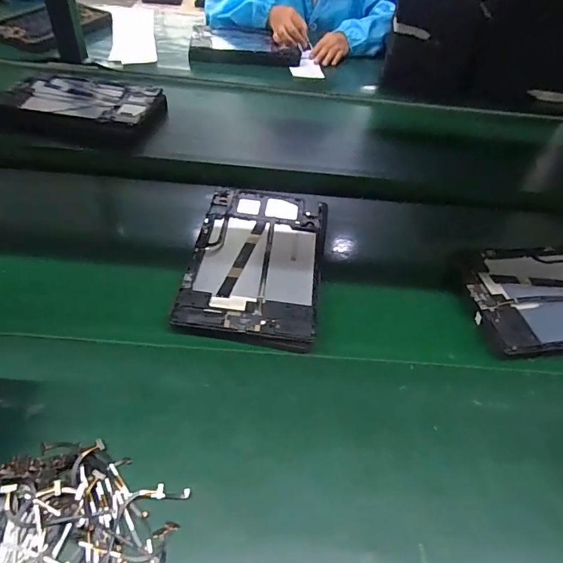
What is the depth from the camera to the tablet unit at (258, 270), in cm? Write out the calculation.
Edge pixels: (267, 191), (242, 342)
Real size parallel to the image plane ≈ 19.0 cm
Apparent size = sqrt((267 - 242)^2 + (342 - 191)^2) = 153 px
Focal length ≈ 430 px
Distance from the camera = focal length * real size / apparent size = 430 * 19.0 / 153 = 53.4 cm
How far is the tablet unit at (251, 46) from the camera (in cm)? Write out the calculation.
Edge pixels: (189, 45), (300, 51)
Real size parallel to the image plane ≈ 26.1 cm
Apparent size = sqrt((300 - 189)^2 + (51 - 45)^2) = 111 px
Distance from the camera = focal length * real size / apparent size = 430 * 26.1 / 111 = 101.1 cm
